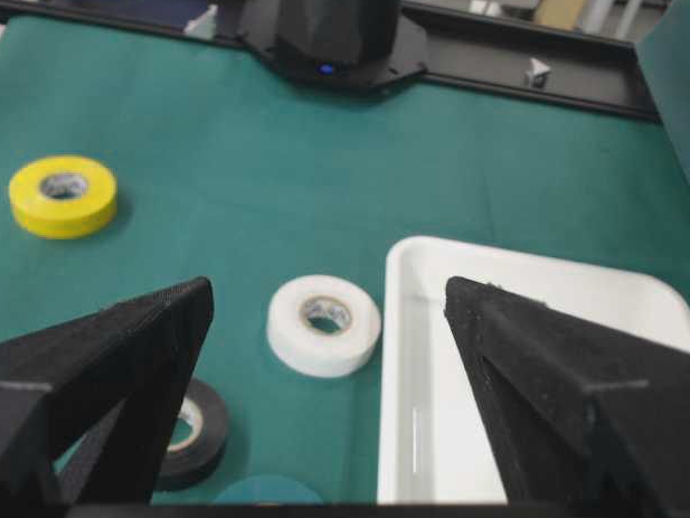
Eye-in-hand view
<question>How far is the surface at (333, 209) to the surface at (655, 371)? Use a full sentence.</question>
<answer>The segment joining the surface at (333, 209) and the surface at (655, 371) has a length of 0.505 metres.</answer>
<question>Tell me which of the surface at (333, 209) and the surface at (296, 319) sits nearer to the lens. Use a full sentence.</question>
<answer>Of the surface at (333, 209) and the surface at (296, 319), nearest the camera position is the surface at (296, 319).</answer>
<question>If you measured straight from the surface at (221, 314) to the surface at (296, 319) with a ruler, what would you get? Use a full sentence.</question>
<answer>The distance from the surface at (221, 314) to the surface at (296, 319) is 0.056 metres.</answer>
